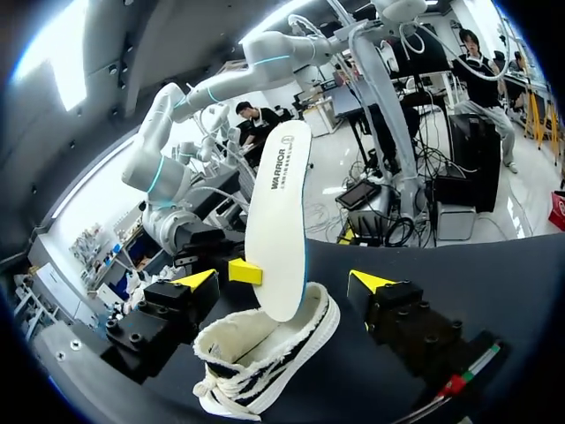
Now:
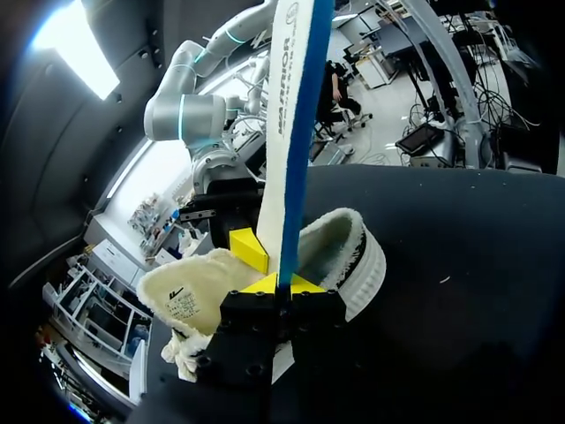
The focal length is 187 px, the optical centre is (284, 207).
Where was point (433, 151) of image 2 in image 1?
[369, 205]
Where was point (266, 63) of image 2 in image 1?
[224, 111]
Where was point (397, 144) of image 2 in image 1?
[337, 199]
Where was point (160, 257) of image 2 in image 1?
[102, 292]
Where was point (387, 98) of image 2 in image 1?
[329, 147]
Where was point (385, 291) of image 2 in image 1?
[340, 327]
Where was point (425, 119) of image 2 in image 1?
[364, 175]
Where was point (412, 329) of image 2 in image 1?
[361, 343]
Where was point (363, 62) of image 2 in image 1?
[311, 111]
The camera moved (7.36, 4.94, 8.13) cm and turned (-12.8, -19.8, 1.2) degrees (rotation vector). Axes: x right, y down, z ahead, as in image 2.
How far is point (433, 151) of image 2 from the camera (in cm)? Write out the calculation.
In image 1: (369, 205)
Lens distortion: too large to triangulate
Estimated depth ≈ 66.1 cm
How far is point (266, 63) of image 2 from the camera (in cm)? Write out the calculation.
In image 1: (224, 111)
Lens distortion: too large to triangulate
Estimated depth ≈ 105.4 cm
